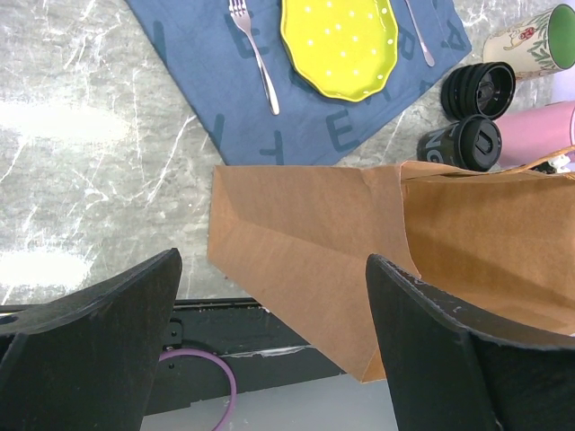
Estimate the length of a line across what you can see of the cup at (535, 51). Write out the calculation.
Physical span ≈ 9.7 cm
Edge pixels: (522, 21), (546, 74)
Apparent span = √((546 - 522)² + (74 - 21)²) = 58 px
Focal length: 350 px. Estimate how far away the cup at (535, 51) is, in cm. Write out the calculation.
Depth = focal length · physical span / apparent span = 350 · 9.7 / 58 = 58.5 cm
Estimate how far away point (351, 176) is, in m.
0.200
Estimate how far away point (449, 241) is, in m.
0.365
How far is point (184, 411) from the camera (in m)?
0.442
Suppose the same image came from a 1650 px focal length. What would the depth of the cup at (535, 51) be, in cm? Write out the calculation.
Depth = focal length · physical span / apparent span = 1650 · 9.7 / 58 = 275.9 cm
